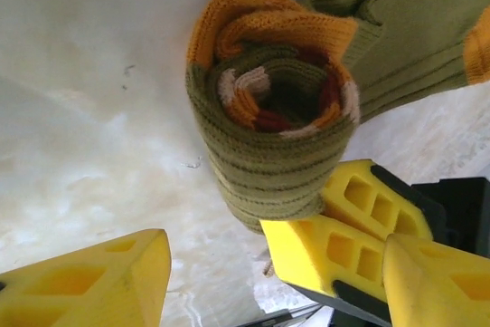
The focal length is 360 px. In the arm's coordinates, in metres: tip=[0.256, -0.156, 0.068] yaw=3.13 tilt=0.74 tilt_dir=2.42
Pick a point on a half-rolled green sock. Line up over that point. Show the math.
Half-rolled green sock: pixel (280, 144)
Going straight down, the gripper lands at: (187, 115)
Error right in the image ≈ 0.014 m
Error up in the image ≈ 0.015 m, after correcting for the viewing angle (in raw pixels, the point is below the landing spot)
Image right, in the arm's axes = (cos(yaw), sin(yaw)) = (cos(3.13), sin(3.13)) = (-1.000, 0.012)
Image up, in the arm's axes = (-sin(yaw), cos(yaw)) = (-0.012, -1.000)
Move = error right × image right + error up × image up = 0.014 × (-1.000, 0.012) + 0.015 × (-0.012, -1.000) = (-0.014, -0.015) m
Goal = tip + move = (0.256, -0.156) + (-0.014, -0.015) = (0.242, -0.171) m
Length of the move = √((-0.014)² + (-0.015)²) = 0.021 m
Lined up already (within 0.02 m)? 0.021 ≥ 0.02, so no
